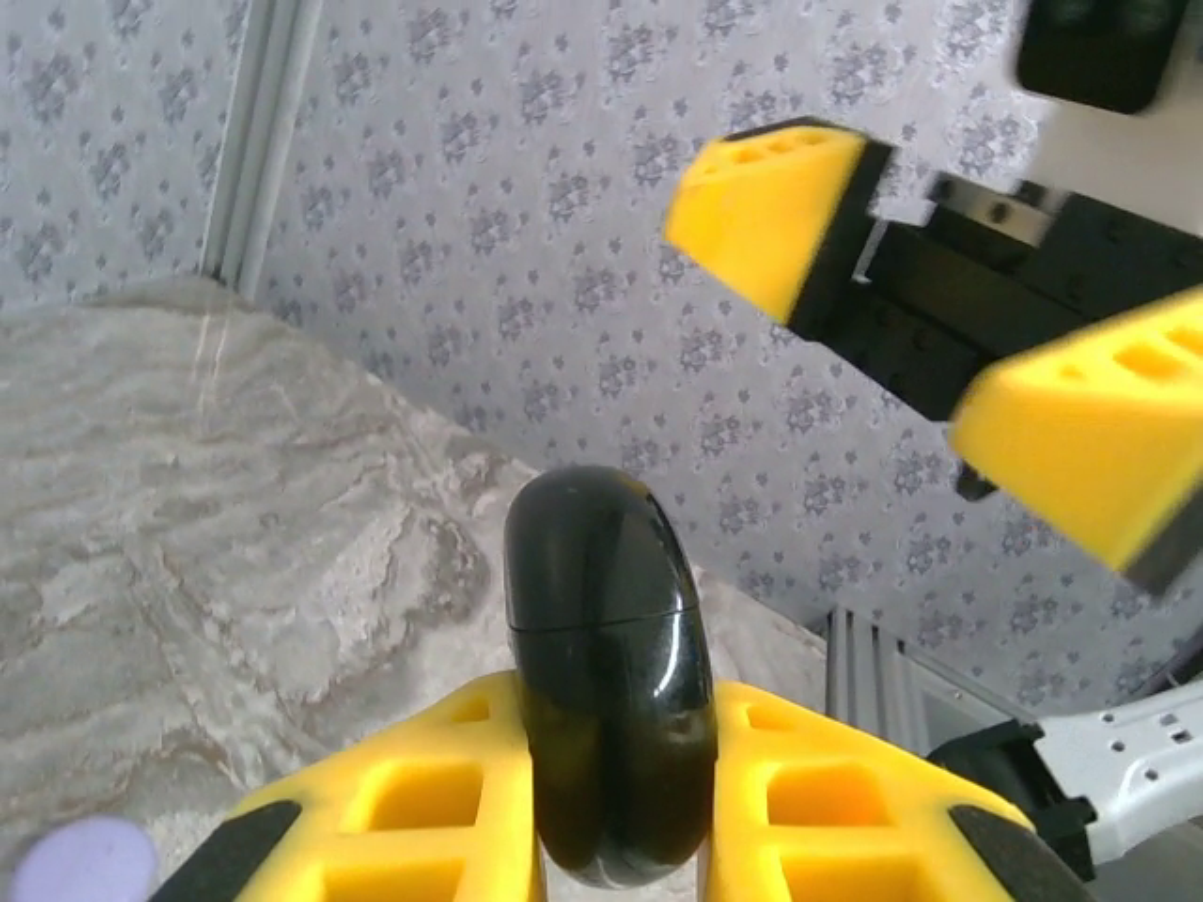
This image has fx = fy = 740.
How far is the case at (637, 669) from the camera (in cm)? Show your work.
True size ≈ 2.0 cm
Edge pixels: (520, 687), (708, 659)
Apparent size = √((708 - 520)² + (687 - 659)²) = 190 px
Distance = focal length · true size / apparent size = 740 · 2.0 / 190 = 7.8 cm
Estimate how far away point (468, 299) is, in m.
0.738
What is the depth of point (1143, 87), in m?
0.164
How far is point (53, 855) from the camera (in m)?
0.294
